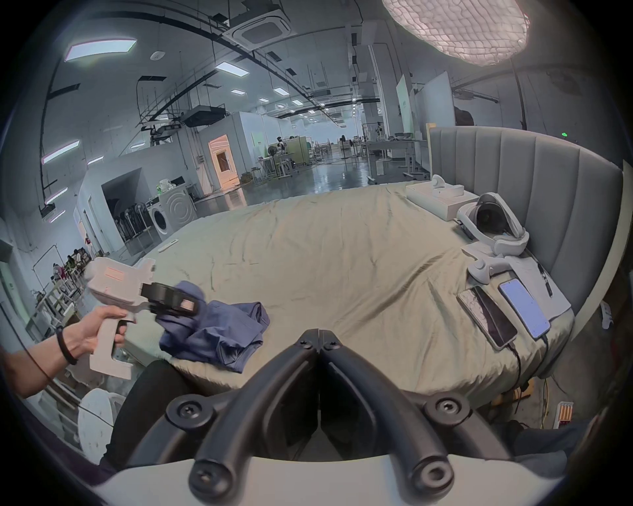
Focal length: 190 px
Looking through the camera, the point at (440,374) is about 0.205 metres away.
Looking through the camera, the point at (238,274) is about 0.538 metres away.
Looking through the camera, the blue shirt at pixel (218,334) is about 0.283 metres away.
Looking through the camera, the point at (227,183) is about 6.511 metres away.
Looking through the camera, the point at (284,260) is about 0.559 metres away.
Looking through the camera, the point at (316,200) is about 1.009 metres away.
